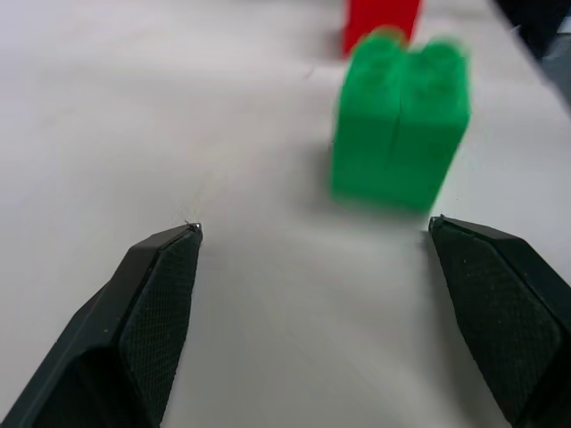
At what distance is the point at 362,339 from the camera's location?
8.7 cm

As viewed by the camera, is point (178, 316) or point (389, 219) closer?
point (178, 316)

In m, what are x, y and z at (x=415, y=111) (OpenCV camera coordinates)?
(0.033, -0.027, 0.090)

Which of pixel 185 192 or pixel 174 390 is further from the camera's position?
pixel 185 192

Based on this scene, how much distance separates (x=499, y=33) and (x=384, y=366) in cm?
18.8

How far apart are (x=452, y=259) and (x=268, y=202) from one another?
5.7 centimetres

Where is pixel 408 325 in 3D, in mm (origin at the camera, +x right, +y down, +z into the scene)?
(31, 28, 88)

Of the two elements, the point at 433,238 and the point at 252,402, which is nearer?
the point at 252,402

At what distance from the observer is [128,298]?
62 mm

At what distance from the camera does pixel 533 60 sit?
167 millimetres

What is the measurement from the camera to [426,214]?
0.356 ft

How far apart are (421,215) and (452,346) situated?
40 millimetres

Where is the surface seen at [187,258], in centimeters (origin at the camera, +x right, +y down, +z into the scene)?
(-2.5, 1.1, 9.2)

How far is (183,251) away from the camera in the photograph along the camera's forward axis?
0.290ft

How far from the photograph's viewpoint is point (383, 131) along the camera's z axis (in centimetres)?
9.4

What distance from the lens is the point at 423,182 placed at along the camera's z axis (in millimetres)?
101

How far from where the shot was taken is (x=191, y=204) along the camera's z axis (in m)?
0.12

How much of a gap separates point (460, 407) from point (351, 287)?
3.6 centimetres

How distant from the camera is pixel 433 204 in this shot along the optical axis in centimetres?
10.6

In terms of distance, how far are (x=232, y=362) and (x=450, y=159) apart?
76mm
